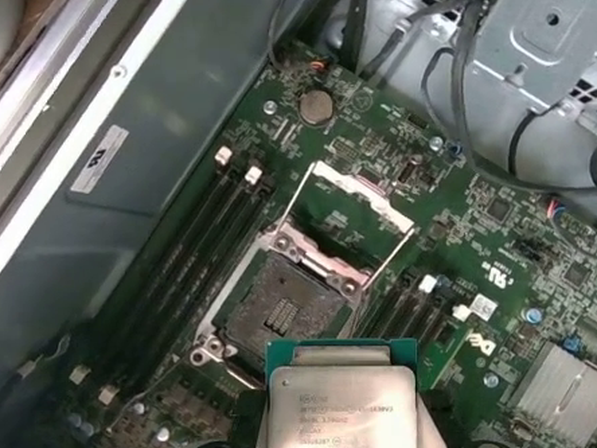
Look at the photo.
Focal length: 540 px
**Find the distance between the cpu cover at 359,182 and the camera. Answer in a sentence.**
Along the camera's viewing axis, the cpu cover at 359,182 is 12.3 inches out.

**I need the actual distance from the cpu cover at 359,182 to the spot at pixel 14,158, not the on-screen one. Answer in a sentence.**
In the real scene, the cpu cover at 359,182 and the spot at pixel 14,158 are separated by 7.5 inches, point to point.

**From this vantage point, how far off is the spot at pixel 390,433? Answer in a sentence.**
The spot at pixel 390,433 sits 6.1 inches from the camera.

**please estimate depth for the spot at pixel 303,380
Answer in a sentence.**
From the viewpoint of this photo, the spot at pixel 303,380 is 6.2 inches away.

